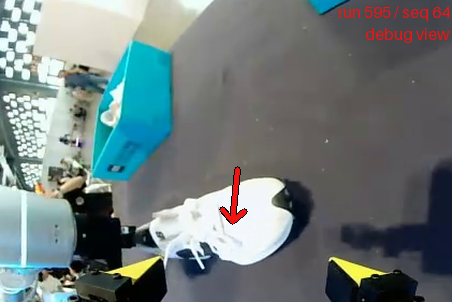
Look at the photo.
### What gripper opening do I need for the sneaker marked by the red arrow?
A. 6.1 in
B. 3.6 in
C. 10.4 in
B. 3.6 in

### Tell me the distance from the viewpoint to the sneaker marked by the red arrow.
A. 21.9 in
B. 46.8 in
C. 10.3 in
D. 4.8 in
C. 10.3 in

